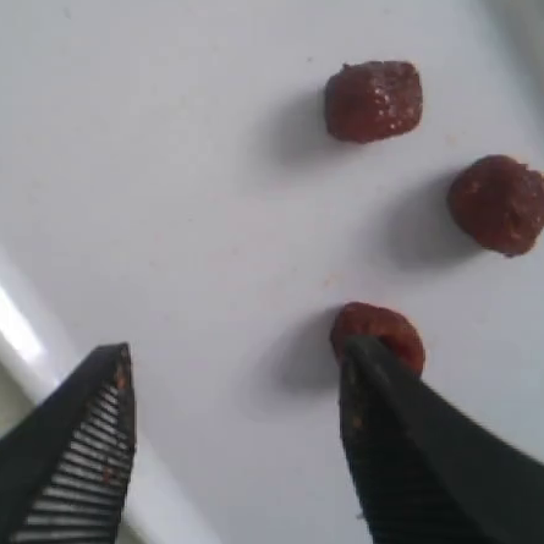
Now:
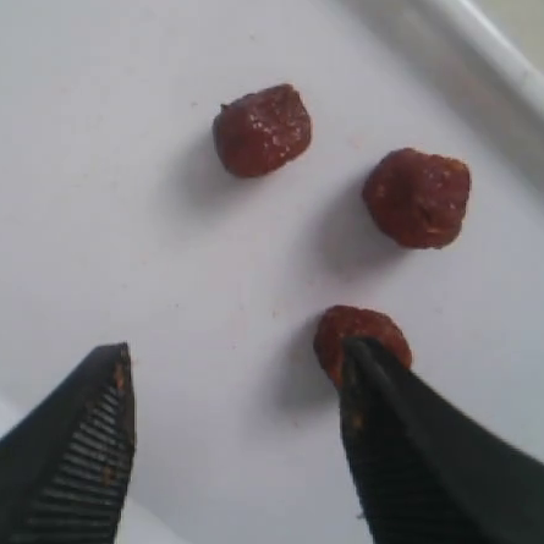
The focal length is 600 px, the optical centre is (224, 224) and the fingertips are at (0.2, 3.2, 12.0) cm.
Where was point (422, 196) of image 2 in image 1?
[516, 200]
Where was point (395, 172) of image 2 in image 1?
[493, 174]
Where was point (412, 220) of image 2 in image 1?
[499, 222]
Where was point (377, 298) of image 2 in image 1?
[427, 292]
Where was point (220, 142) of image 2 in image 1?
[331, 100]
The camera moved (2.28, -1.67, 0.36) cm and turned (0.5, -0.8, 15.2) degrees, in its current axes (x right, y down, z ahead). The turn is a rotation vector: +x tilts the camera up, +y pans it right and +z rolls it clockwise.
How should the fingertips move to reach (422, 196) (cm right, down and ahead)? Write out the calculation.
In image 1: (516, 200)
Lens distortion: small
Corrected for the turn = (516, 200) rotated by (-0.5, 0.8, -15.2) degrees = (510, 128)
Shift in x = 510 − 422 = 88 px
Pixels from centre = 510 − 224 = 286 px
Depth = (focal length × move right − pixels from centre × move ahead) / shift = (600 × 2.28 − 286 × 0.36) / 88 = (1368 − 102.96) / 88 = 1265.04 / 88 = 14.4 cm
Right of the camera = (x − centre x) × depth / focal length = (422 − 224) × 14.4 / 600 = 4.8 cm
Down from the camera = (y − centre y) × depth / focal length = (196 − 224) × 14.4 / 600 = -0.7 cm
From the fingertips = (right, down, depth) − fingertips = (4.8, -0.7, 14.4) − (0.2, 3.2, 12.0) = (4.6, -3.9, 2.4) cm
Would closing now pinch that exact spot? no
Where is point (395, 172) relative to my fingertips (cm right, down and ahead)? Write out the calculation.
In image 1: (493, 174)
Lens distortion: small
Corrected for the turn = (493, 174) rotated by (-0.5, 0.8, -15.2) degrees = (481, 109)
Shift in x = 481 − 395 = 86 px
Pixels from centre = 481 − 224 = 257 px
Depth = (focal length × move right − pixels from centre × move ahead) / shift = (600 × 2.28 − 257 × 0.36) / 86 = (1368 − 92.52) / 86 = 1275.48 / 86 = 14.8 cm
Right of the camera = (x − centre x) × depth / focal length = (395 − 224) × 14.8 / 600 = 4.2 cm
Down from the camera = (y − centre y) × depth / focal length = (172 − 224) × 14.8 / 600 = -1.3 cm
From the fingertips = (right, down, depth) − fingertips = (4.2, -1.3, 14.8) − (0.2, 3.2, 12.0) = (4.0, -4.5, 2.8) cm
Would closing now pinch that exact spot? no
